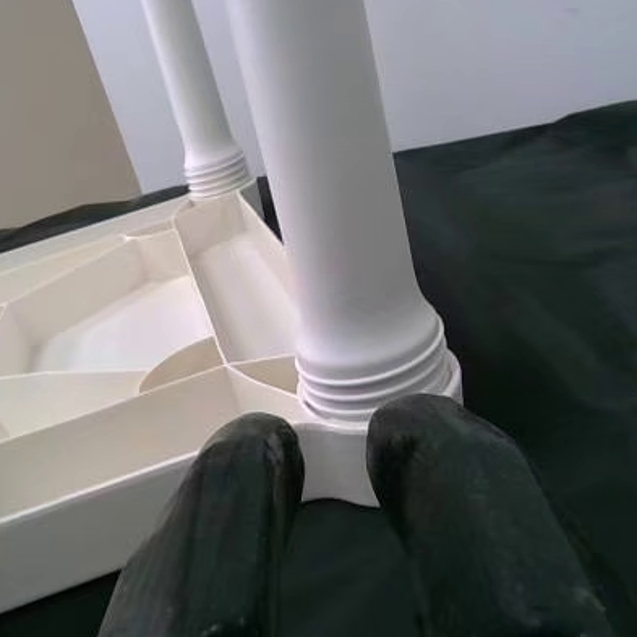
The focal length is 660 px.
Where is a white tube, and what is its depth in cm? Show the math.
Pixel: (214, 161)
Endpoints: (167, 92), (215, 79)
Apparent size = √((215 - 167)² + (92 - 79)²) = 50 px
Physical size ≈ 3.0 cm
Depth = focal length · physical size / apparent size = 660 · 3.0 / 50 = 39.6 cm
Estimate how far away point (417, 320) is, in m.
0.183
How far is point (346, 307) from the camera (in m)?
0.175
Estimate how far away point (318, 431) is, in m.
0.192
